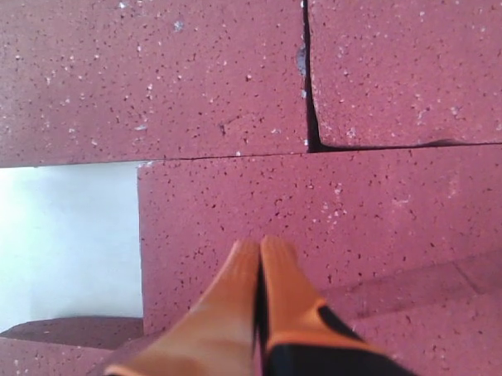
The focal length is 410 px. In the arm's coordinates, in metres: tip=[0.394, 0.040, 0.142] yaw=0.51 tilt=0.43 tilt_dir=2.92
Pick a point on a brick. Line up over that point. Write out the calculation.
Brick: at (420, 63)
Going straight down, the gripper lands at: (324, 202)
Error right in the picture ≈ 0.047 m
Error up in the picture ≈ 0.077 m
Picture right, in the arm's axes = (cos(yaw), sin(yaw)) = (cos(0.51), sin(0.51)) = (0.873, 0.488)
Picture up, in the arm's axes = (-sin(yaw), cos(yaw)) = (-0.488, 0.873)
Move = error right · picture right + error up · picture up = 0.047 · (0.873, 0.488) + 0.077 · (-0.488, 0.873) = (0.003, 0.090) m
Goal = tip + move = (0.394, 0.040) + (0.003, 0.090) = (0.397, 0.130) m
Distance to move = √(0.003² + 0.090²) = 0.090 m
Lined up before moving (within 0.02 m)? 0.090 ≥ 0.02, so no
